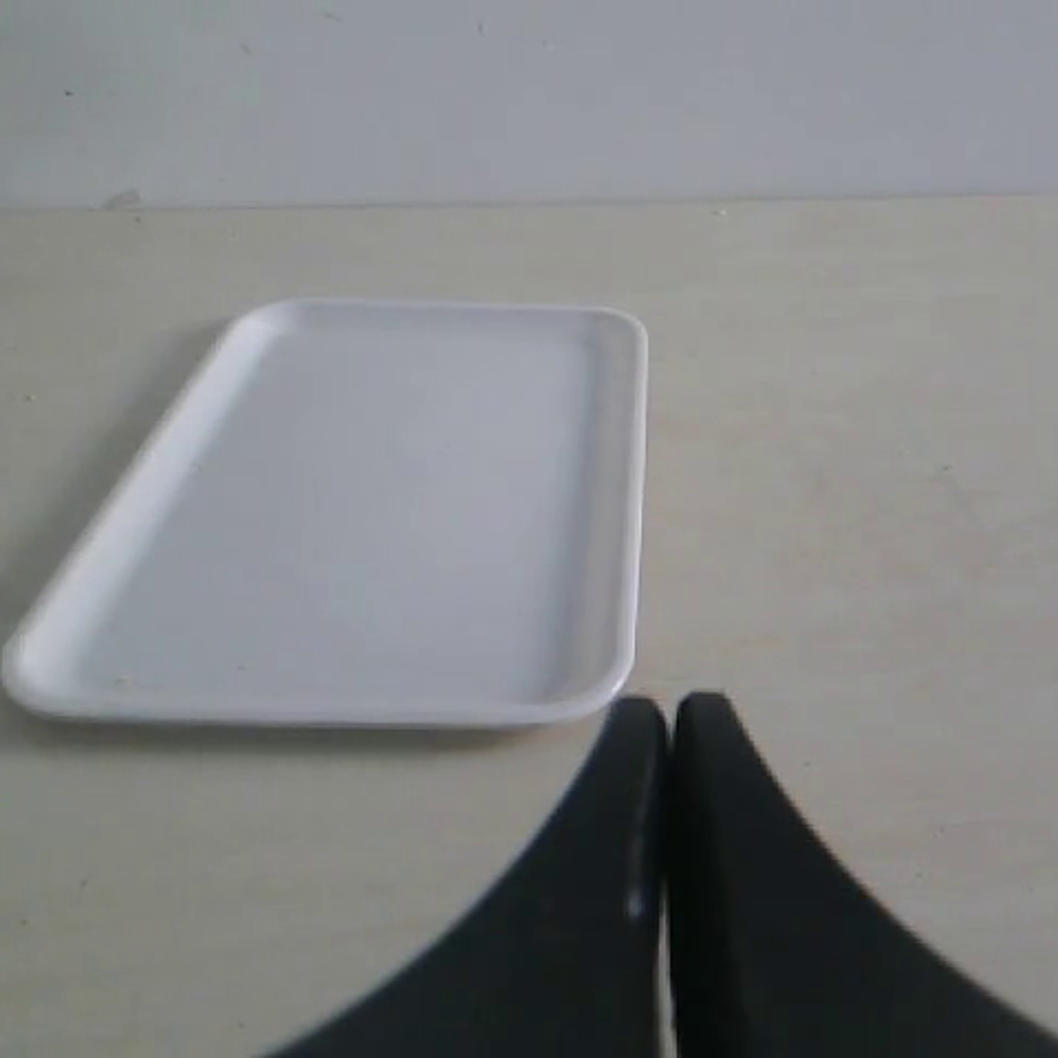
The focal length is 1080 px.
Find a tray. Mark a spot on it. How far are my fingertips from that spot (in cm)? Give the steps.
Where the fingertips would meet: pixel (674, 771), depth ≈ 12.0 cm
Tray: pixel (371, 523), depth ≈ 40.9 cm
Forward = object depth − fingertip depth = 40.9 − 12.0 = 28.9 cm
Right of the fingertips ≈ -11.5 cm
Down from the fingertips ≈ -1.7 cm
Distance = √(forward² + right² + down²) = √(28.9² + (-11.5)² + (-1.7)²) = 31.2 cm
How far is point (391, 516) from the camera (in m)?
0.41
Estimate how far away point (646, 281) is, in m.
0.58
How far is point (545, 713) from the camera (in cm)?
32.8
